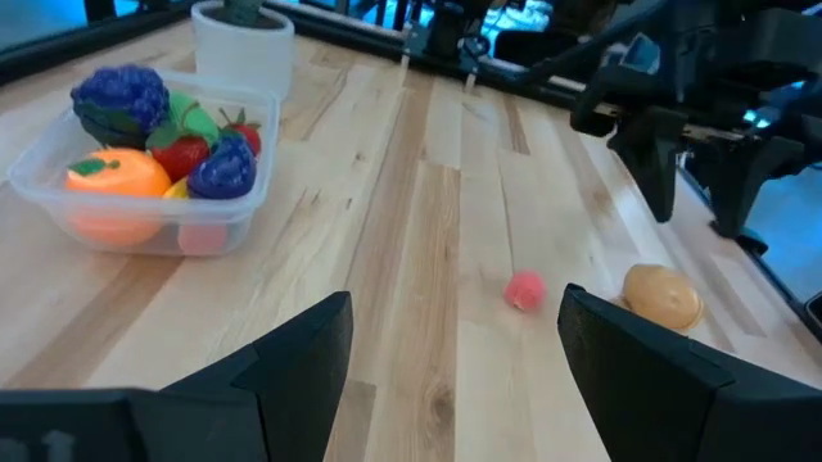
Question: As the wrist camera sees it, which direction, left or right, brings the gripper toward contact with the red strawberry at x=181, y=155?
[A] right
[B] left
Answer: B

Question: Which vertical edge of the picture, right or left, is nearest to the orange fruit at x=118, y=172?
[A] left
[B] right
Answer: A

